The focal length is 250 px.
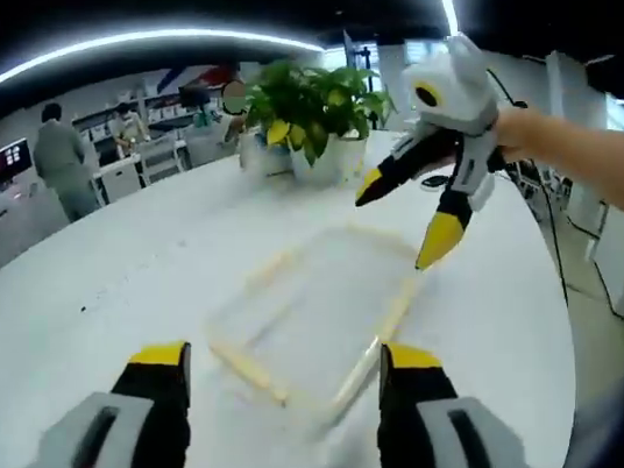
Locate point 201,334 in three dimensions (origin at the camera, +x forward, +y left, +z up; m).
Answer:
(0.220, 0.111, -0.105)

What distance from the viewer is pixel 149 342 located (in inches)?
7.96

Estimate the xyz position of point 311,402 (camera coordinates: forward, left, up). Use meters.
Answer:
(0.160, -0.003, -0.131)

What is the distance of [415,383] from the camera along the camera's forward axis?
2.86 inches

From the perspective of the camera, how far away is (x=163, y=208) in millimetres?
556

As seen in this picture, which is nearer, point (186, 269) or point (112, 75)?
point (186, 269)

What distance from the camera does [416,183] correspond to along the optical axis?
586mm

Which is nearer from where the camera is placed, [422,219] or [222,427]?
[222,427]

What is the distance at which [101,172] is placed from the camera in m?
1.84

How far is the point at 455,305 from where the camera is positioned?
0.765 ft

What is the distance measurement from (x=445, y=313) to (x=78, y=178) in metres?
2.47

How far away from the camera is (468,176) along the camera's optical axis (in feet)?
0.55

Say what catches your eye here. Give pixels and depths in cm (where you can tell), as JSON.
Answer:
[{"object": "yellow latches", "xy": [248, 368], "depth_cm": 18.8}, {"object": "white round table", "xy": [104, 279], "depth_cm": 29.3}, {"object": "potted plant", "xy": [307, 118], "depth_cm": 47.9}, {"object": "clear plastic food container", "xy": [318, 314]}]

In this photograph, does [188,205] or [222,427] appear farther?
[188,205]

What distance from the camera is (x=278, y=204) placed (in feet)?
1.67

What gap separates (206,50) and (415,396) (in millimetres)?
6392

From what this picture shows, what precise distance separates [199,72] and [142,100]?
5.802ft

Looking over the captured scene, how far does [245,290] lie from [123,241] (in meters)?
0.34
